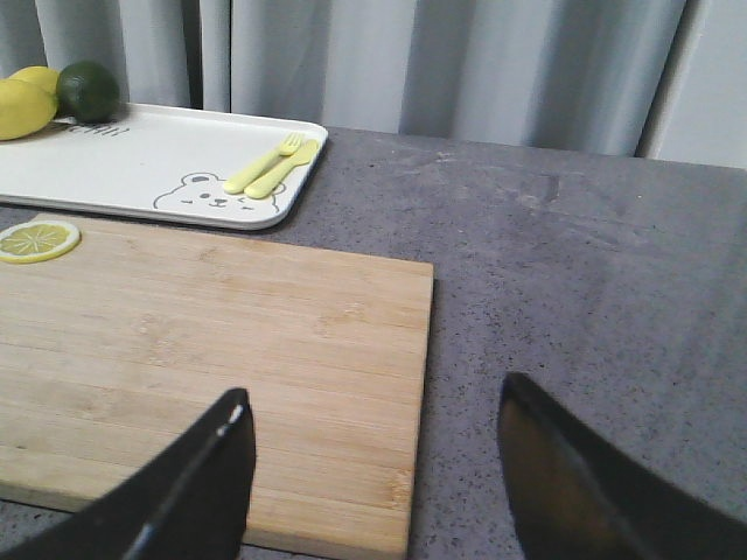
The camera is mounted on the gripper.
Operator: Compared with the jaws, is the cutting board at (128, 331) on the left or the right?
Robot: left
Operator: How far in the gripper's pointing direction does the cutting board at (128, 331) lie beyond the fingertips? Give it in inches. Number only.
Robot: 8.7
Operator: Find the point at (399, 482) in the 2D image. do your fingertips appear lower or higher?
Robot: higher
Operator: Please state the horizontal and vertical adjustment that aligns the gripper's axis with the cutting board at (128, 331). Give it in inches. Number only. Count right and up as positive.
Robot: -6.0, -3.6
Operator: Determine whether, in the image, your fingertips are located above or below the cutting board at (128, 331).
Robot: below
